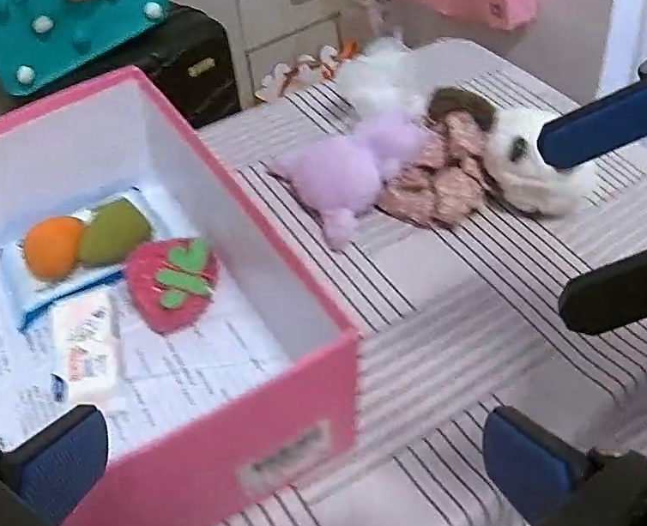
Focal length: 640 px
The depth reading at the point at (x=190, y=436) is 24.2 cm.
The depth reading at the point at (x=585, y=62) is 100.9 cm.
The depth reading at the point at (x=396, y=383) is 37.7 cm.
